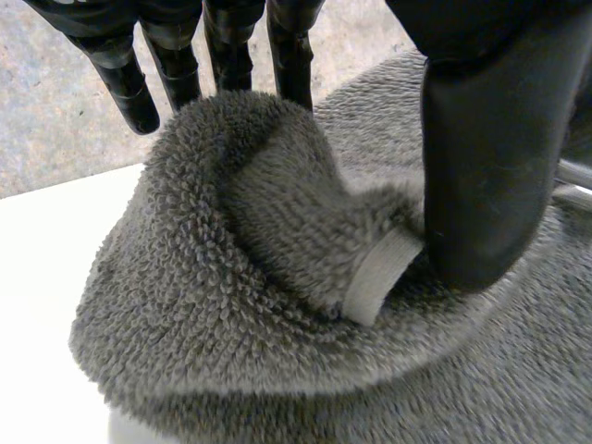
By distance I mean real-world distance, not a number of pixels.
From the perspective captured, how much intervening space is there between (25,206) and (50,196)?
0.035 meters

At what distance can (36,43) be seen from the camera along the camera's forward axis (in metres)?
0.522

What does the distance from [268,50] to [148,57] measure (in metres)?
0.211

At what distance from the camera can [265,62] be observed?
668mm

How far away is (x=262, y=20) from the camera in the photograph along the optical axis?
640 mm

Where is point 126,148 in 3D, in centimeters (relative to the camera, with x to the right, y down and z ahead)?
(-29.1, -13.1, 61.6)

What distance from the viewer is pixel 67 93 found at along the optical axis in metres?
0.556

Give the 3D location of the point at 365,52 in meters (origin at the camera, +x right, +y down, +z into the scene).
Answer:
(0.142, -0.357, 0.745)

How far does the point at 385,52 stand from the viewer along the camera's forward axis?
0.764 meters

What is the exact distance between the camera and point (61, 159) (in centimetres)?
58.2

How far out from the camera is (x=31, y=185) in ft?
1.889

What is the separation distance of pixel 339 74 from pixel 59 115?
1.661ft

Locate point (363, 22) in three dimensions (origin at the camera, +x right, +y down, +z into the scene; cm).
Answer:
(13.4, -40.6, 72.3)

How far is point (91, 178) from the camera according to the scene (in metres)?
0.588

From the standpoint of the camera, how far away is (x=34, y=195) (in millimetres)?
543
